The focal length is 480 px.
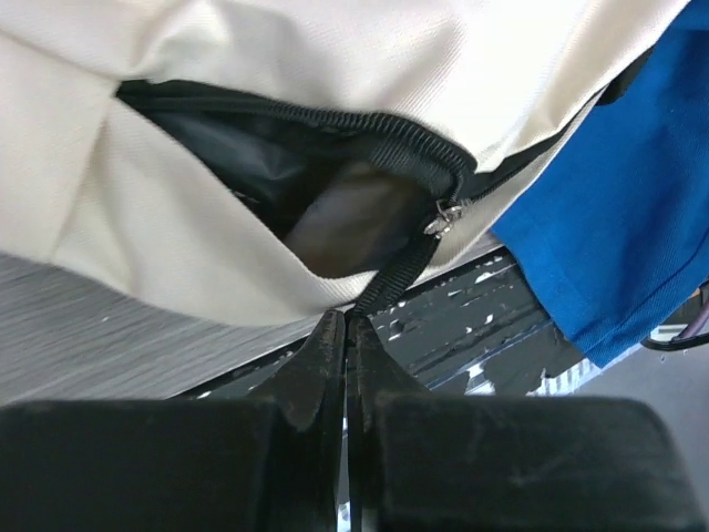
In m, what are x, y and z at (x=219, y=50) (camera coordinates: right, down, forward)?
(-0.032, -0.052, 0.114)

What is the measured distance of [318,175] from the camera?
13.9 centimetres

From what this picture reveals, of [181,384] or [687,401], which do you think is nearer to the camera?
[181,384]

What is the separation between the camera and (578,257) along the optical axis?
31.3 cm

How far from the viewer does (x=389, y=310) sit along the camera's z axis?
26.2 cm

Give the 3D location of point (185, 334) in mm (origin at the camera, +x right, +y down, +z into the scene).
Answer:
(-77, 31, 216)

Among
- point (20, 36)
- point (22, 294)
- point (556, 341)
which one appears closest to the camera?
point (20, 36)

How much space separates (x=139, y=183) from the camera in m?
0.126

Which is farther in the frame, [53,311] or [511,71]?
[53,311]

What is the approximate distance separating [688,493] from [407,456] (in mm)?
18

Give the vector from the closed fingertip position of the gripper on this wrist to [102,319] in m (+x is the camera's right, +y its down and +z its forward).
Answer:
(-0.102, 0.004, 0.049)

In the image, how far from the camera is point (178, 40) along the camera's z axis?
11.1cm

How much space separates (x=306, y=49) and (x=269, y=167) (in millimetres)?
36

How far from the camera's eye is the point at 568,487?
0.031 metres

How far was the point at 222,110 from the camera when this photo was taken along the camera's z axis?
12.2 centimetres

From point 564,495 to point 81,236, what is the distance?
13.6cm

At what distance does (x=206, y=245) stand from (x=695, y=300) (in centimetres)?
41.8

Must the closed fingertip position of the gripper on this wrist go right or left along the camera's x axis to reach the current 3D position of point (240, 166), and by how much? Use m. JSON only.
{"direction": "left", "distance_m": 0.028}

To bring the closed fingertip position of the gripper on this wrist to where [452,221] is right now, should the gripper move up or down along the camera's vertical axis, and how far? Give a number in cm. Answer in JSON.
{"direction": "up", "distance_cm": 3.2}

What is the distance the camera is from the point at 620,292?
31.2 cm

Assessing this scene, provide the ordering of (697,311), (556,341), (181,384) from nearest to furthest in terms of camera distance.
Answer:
(181,384)
(556,341)
(697,311)

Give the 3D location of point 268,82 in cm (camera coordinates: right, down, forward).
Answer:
(-2.1, -4.6, 11.9)

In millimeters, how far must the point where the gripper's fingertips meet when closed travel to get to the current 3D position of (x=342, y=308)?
11

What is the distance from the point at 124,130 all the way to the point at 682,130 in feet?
1.063

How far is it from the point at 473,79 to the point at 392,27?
24 millimetres

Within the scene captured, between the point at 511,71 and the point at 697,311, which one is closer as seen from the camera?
the point at 511,71

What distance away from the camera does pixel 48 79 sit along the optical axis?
118 millimetres
